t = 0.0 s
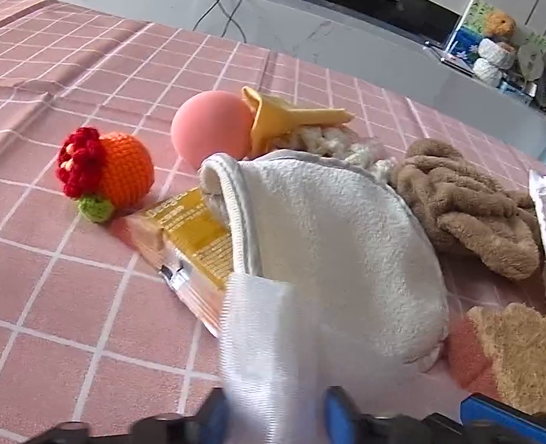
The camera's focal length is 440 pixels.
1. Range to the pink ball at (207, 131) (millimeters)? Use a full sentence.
Looking through the camera, the pink ball at (207, 131) is about 253 mm away.
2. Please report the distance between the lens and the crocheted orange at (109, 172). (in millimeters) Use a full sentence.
The distance from the camera to the crocheted orange at (109, 172) comes out to 205 mm.
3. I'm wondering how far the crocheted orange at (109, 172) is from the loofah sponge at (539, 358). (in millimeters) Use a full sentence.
Going straight from the loofah sponge at (539, 358) to the crocheted orange at (109, 172) covers 230 mm.
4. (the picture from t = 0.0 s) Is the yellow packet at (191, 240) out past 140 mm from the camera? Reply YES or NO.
YES
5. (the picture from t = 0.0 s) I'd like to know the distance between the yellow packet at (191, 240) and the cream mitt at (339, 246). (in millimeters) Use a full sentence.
The distance of the yellow packet at (191, 240) from the cream mitt at (339, 246) is about 66 mm.
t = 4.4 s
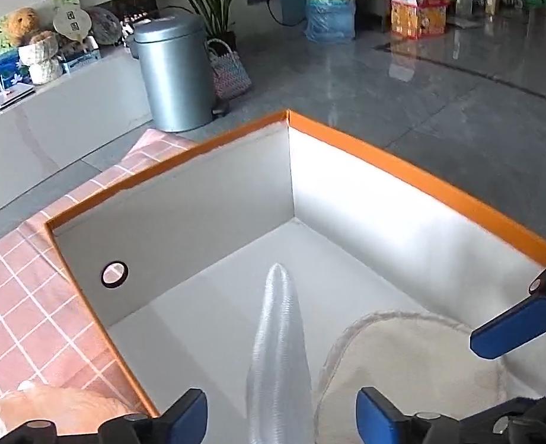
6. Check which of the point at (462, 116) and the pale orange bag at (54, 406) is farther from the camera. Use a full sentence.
Of the point at (462, 116) and the pale orange bag at (54, 406), the one farther from the camera is the point at (462, 116).
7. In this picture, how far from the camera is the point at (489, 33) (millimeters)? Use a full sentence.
From the look of it, the point at (489, 33) is 2624 mm from the camera.
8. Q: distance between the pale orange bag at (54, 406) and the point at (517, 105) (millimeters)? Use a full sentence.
Taking depth into account, the pale orange bag at (54, 406) and the point at (517, 105) are 1941 mm apart.
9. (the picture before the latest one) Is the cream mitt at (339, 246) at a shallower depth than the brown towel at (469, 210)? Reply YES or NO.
YES
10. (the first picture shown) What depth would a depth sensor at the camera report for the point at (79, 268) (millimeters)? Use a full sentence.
Relative to the camera, the point at (79, 268) sits at a depth of 192 mm.
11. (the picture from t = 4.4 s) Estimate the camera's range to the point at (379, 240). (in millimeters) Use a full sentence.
The distance from the camera to the point at (379, 240) comes out to 341 mm.
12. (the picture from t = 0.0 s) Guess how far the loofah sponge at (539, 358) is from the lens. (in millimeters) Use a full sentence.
Relative to the camera, the loofah sponge at (539, 358) sits at a depth of 182 mm.
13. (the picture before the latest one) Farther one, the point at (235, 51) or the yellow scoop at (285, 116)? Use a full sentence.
As for the point at (235, 51) and the yellow scoop at (285, 116), the farther away is the point at (235, 51).
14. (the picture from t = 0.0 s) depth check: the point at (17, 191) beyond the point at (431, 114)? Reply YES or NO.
NO
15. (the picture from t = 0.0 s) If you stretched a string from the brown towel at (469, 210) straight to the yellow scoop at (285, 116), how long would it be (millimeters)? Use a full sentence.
The brown towel at (469, 210) and the yellow scoop at (285, 116) sit about 123 mm from each other.
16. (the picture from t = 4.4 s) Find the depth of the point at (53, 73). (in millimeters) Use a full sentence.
The point at (53, 73) sits 1354 mm from the camera.
